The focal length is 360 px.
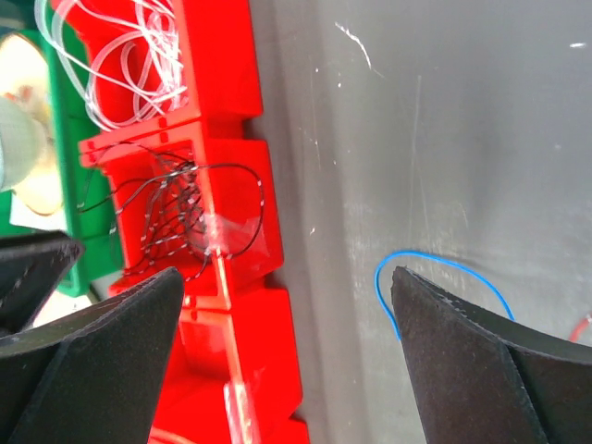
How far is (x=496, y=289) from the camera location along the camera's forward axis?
216 millimetres

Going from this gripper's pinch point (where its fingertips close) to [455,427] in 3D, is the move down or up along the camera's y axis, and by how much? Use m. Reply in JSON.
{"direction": "down", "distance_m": 0.032}

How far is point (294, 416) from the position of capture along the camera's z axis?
12.64 inches

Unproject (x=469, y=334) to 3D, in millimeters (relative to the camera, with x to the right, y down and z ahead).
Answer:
(41, 26, 85)

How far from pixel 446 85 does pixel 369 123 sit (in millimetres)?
51

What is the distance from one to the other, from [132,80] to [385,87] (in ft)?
0.795

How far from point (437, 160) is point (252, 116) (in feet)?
0.455

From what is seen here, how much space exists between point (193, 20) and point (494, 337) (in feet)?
0.758

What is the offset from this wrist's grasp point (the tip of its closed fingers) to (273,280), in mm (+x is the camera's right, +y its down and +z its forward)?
(-15, 27, 159)

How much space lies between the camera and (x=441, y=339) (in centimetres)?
10.0

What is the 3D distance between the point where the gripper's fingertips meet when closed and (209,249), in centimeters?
9.5

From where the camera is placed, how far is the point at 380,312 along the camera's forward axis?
0.260 meters

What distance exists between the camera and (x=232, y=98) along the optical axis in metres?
0.249

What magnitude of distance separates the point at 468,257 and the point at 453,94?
9.8 centimetres

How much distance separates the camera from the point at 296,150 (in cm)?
27.5

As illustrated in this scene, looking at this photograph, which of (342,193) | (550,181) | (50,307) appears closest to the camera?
(550,181)

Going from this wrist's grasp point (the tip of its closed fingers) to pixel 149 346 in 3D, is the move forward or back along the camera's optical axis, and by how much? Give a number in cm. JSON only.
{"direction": "back", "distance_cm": 3.7}

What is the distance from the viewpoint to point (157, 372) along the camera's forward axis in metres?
0.119

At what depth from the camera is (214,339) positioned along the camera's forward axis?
353 mm

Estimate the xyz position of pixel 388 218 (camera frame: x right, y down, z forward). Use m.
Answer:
(0.062, -0.004, 0.245)

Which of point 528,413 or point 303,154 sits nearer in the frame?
point 528,413

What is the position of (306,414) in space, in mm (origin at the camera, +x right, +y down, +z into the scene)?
(9, 165, 314)

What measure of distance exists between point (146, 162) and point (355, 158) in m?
0.176

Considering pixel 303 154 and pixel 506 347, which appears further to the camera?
pixel 303 154

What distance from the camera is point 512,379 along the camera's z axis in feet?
0.224

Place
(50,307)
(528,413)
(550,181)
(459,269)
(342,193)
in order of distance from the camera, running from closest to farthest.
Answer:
(528,413)
(550,181)
(459,269)
(342,193)
(50,307)

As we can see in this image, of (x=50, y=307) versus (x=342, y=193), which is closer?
(x=342, y=193)
